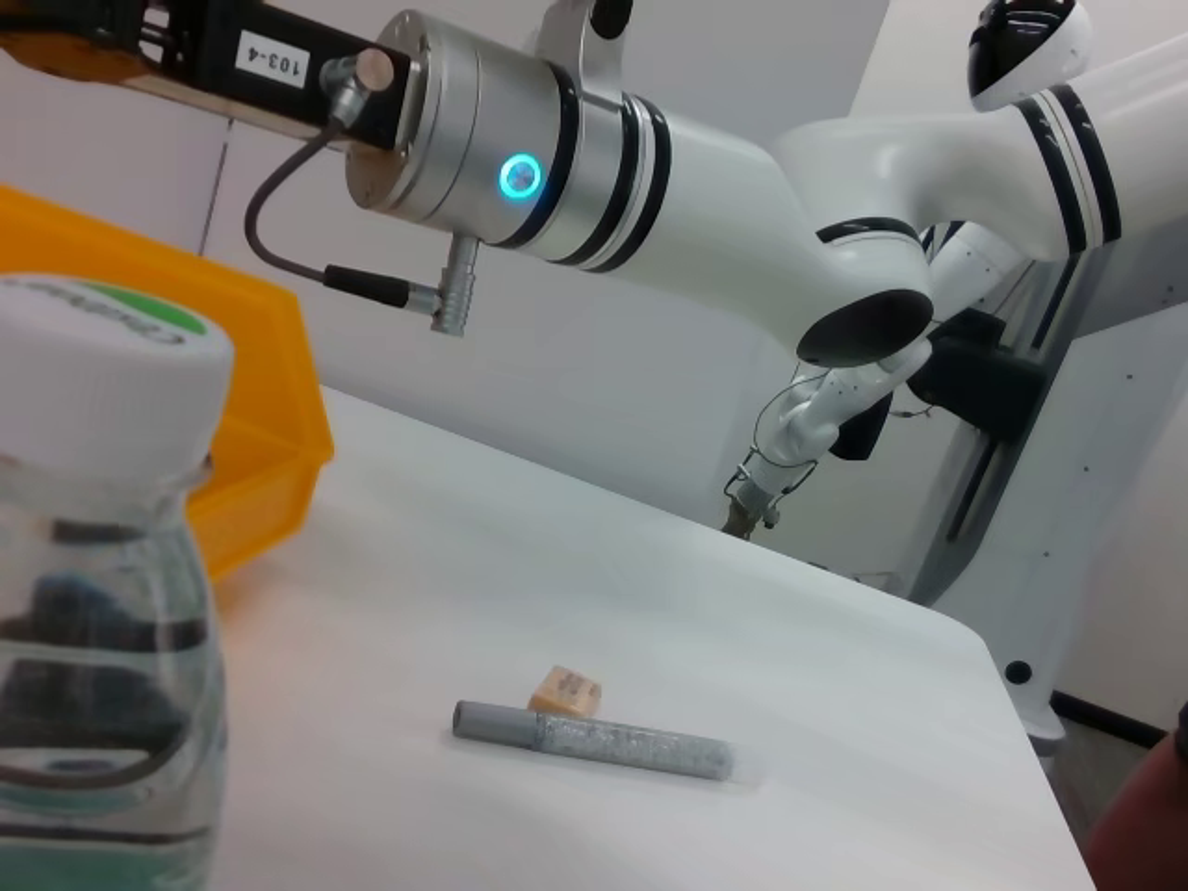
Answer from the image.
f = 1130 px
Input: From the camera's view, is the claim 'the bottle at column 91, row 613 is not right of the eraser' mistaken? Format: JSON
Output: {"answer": "no"}
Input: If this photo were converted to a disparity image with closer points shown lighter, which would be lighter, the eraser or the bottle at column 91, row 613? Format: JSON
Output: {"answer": "the bottle"}
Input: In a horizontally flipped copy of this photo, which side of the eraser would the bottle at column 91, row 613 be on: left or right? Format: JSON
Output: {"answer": "right"}
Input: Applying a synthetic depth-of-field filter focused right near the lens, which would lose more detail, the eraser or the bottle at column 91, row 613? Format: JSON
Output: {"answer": "the eraser"}
